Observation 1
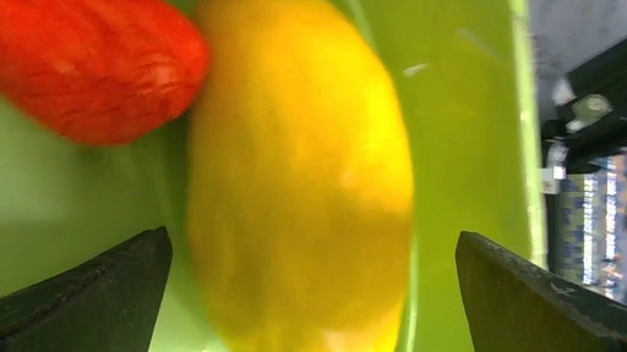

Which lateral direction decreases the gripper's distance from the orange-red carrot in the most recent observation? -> left
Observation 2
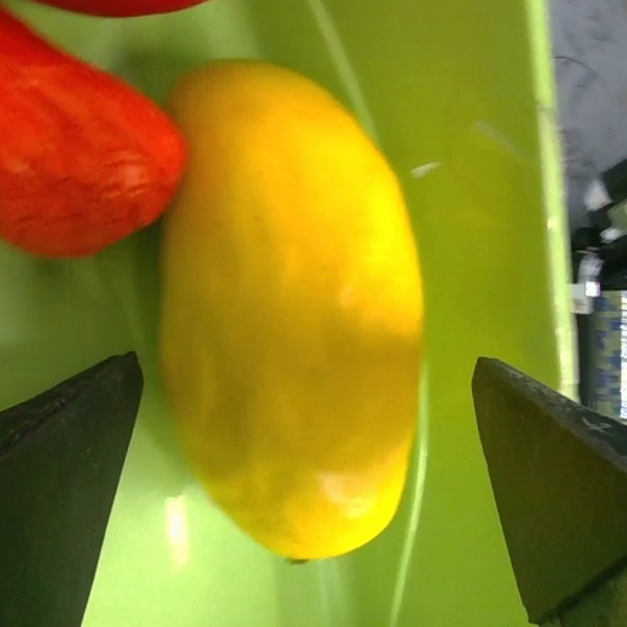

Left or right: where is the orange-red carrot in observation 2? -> left
